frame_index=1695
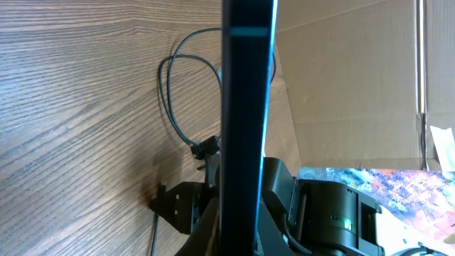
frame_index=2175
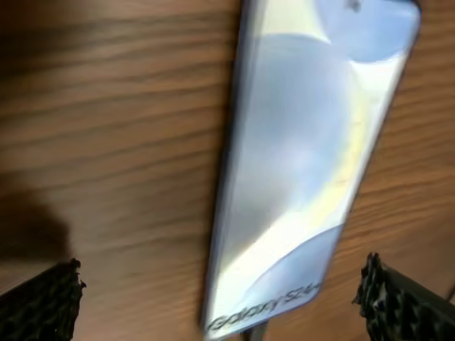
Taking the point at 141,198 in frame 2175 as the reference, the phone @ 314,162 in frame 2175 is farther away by 26 mm.
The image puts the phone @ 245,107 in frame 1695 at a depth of 47 mm.
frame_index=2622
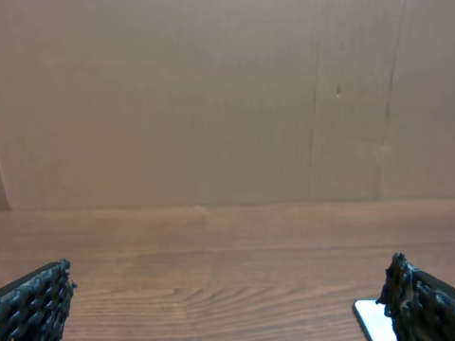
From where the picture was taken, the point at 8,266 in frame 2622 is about 494 mm away.
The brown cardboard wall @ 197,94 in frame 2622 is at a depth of 596 mm.
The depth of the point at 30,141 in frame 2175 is 79 mm.
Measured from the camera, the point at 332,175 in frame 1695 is 1030 mm away.
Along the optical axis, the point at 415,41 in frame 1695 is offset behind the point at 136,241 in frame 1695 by 371 mm.
